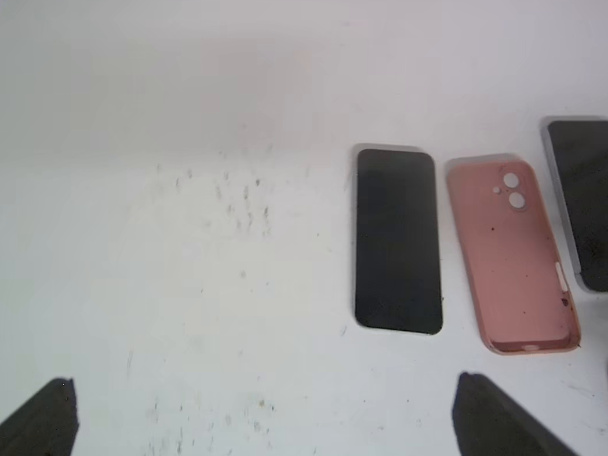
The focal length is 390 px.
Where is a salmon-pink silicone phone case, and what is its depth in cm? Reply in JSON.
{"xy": [513, 262], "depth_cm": 32.9}
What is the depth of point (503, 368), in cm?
30.5
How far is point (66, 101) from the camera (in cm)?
39.2
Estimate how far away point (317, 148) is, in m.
0.371
